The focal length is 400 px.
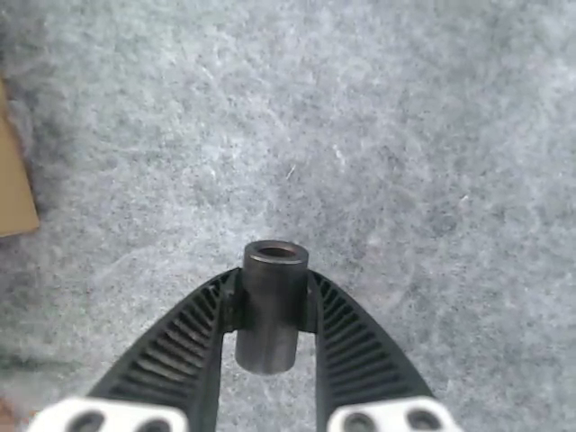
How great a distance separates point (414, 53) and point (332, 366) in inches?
4.70

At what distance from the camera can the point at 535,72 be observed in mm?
152

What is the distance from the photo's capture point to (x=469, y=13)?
0.501ft

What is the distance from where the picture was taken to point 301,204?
155mm

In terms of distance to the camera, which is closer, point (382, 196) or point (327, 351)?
point (327, 351)

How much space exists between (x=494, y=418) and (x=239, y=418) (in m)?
0.098

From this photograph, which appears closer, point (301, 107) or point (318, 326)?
point (318, 326)

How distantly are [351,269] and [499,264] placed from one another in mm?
55

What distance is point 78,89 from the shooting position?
15.6 cm

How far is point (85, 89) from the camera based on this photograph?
0.156 m

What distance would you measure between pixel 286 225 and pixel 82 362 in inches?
3.77

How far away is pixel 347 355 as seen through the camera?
0.092m

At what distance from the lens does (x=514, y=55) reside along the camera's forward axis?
0.152m

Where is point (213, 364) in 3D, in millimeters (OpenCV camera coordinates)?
(-19, 34, 94)

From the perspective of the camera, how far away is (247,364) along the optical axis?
0.406ft

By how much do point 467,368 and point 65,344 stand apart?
15.5 centimetres

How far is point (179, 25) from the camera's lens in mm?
156

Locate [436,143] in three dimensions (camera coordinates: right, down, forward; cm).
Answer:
(5.3, -2.7, 15.3)

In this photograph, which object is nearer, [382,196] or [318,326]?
[318,326]

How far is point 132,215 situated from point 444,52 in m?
0.133

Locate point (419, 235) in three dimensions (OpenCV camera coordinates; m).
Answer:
(0.047, 0.007, 0.153)
